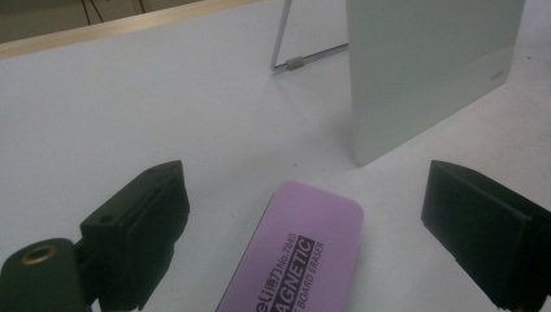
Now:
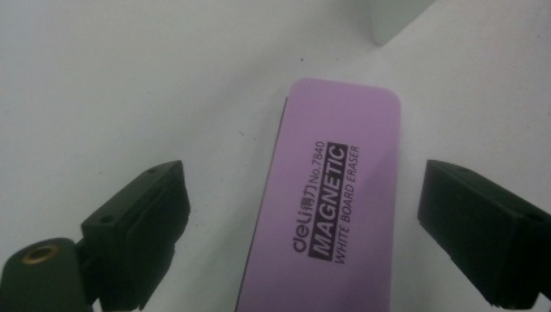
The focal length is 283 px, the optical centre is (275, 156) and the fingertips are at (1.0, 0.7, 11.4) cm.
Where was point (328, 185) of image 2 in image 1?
[292, 272]
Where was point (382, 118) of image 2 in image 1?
[347, 224]
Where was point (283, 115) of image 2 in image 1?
[268, 206]
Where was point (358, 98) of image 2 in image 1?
[330, 204]
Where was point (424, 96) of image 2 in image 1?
[391, 214]
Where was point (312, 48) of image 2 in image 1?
[305, 158]
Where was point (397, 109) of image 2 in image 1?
[360, 220]
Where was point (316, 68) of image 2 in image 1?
[304, 174]
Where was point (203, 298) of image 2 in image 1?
out of view
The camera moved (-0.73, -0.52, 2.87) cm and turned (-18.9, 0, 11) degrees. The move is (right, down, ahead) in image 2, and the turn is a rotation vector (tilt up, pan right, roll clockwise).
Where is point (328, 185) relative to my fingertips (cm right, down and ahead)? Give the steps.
Match in image 1: (292, 272)
Lens distortion: small
Without the rotation = (292, 272) rotated by (18.9, 0, -11) degrees = (302, 168)
Parallax in x = 302 - 328 = -26 px
Pixels from centre = 302 - 275 = 27 px
Depth = (focal length × move right - pixels from centre × move ahead) / parallax = (283 × (-0.73) - 27 × 2.87) / (-26) = (-206.59 - 77.49) / (-26) = -284.08 / (-26) = 10.9 cm
Right of the camera = (x - centre x) × depth / focal length = (328 - 275) × 10.9 / 283 = 2.0 cm
Down from the camera = (y - centre y) × depth / focal length = (185 - 156) × 10.9 / 283 = 1.1 cm
From the fingertips = (right, down, depth) - fingertips = (2.0, 1.1, 10.9) - (1.0, 0.7, 11.4) = (1.0, 0.4, -0.5) cm
Between the fingers? yes
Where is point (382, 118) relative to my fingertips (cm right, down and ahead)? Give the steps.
Match in image 1: (347, 224)
Lens distortion: small
Without the rotation = (347, 224) rotated by (18.9, 0, -11) degrees = (348, 115)
Parallax in x = 348 - 382 = -34 px
Pixels from centre = 348 - 275 = 73 px
Depth = (focal length × move right - pixels from centre × move ahead) / parallax = (283 × (-0.73) - 73 × 2.87) / (-34) = (-206.59 - 209.51) / (-34) = -416.1 / (-34) = 12.2 cm
Right of the camera = (x - centre x) × depth / focal length = (382 - 275) × 12.2 / 283 = 4.6 cm
Down from the camera = (y - centre y) × depth / focal length = (118 - 156) × 12.2 / 283 = -1.6 cm
From the fingertips = (right, down, depth) - fingertips = (4.6, -1.6, 12.2) - (1.0, 0.7, 11.4) = (3.6, -2.3, 0.8) cm
Between the fingers? no
